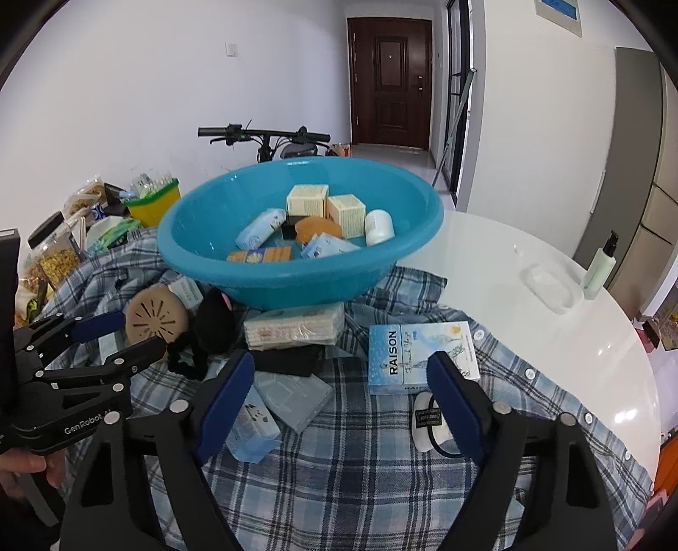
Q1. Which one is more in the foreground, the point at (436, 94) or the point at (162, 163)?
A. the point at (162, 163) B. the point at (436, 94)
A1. A

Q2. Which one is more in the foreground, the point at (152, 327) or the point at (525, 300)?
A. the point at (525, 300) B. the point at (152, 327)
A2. B

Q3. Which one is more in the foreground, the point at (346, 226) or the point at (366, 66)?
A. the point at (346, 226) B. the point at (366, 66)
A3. A

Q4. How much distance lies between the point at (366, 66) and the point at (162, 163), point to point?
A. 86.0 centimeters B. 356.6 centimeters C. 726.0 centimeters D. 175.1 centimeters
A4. B

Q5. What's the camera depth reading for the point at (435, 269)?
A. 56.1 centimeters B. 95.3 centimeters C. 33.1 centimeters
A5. C

